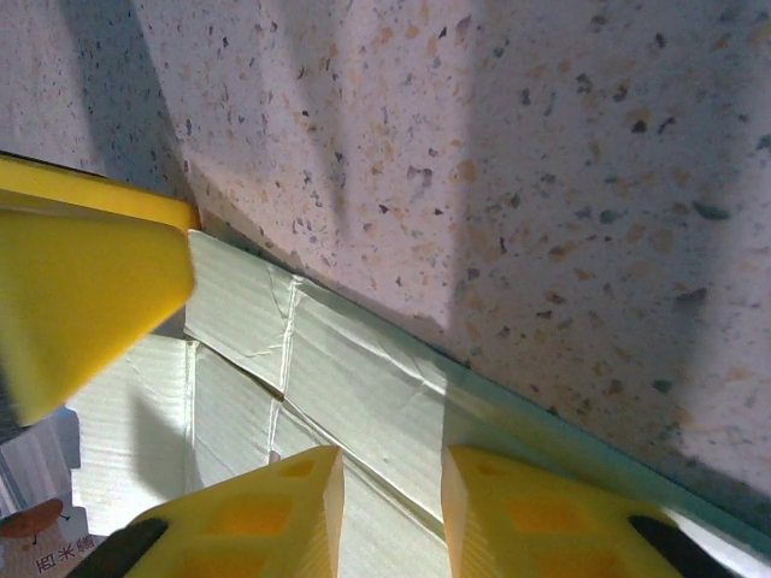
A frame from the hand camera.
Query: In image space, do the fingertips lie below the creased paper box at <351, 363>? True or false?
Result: True.
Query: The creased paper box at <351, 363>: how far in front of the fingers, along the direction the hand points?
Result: About 2.3 centimeters along the axis.
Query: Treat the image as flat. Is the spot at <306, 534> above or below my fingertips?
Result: The spot at <306, 534> appears below the fingertips in the image.
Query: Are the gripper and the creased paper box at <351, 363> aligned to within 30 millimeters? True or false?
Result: True.
